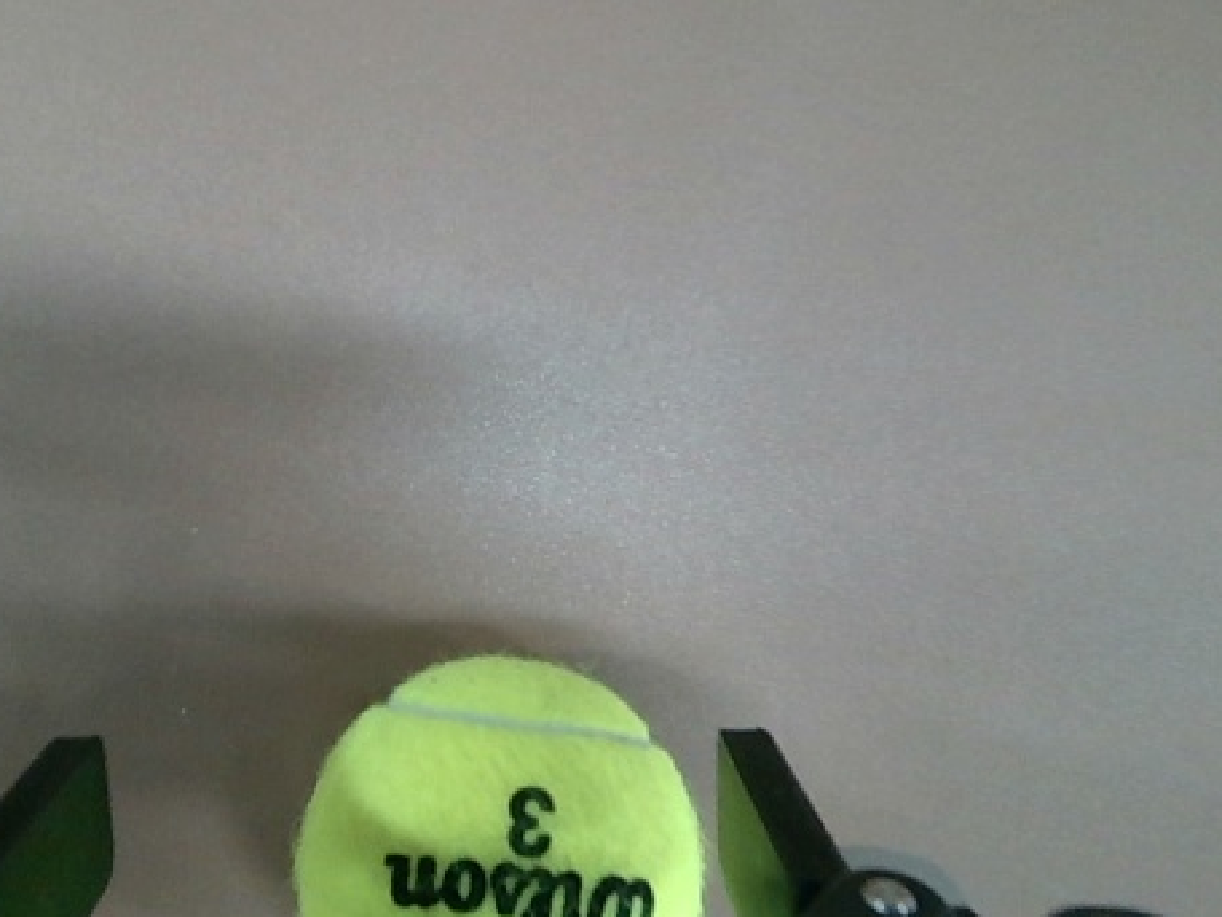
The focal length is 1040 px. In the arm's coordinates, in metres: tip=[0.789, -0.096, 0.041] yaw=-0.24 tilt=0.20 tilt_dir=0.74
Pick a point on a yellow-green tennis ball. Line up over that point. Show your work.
Yellow-green tennis ball: pixel (497, 867)
Spot straight below the gripper: (414, 765)
Error right in the image ≈ 0.011 m
Error up in the image ≈ -0.011 m
Image right, in the arm's axes = (cos(yaw), sin(yaw)) = (cos(-0.24), sin(-0.24)) = (0.971, -0.238)
Image up, in the arm's axes = (-sin(yaw), cos(yaw)) = (0.238, 0.971)
Move = error right · image right + error up · image up = 0.011 · (0.971, -0.238) + (-0.011) · (0.238, 0.971) = (0.008, -0.013) m
Target = tip + move = (0.789, -0.096) + (0.008, -0.013) = (0.797, -0.109) m
Length of the move = √(0.008² + (-0.013)²) = 0.015 m
Lined up to begin with (within 0.02 m)? 0.015 < 0.02, so yes
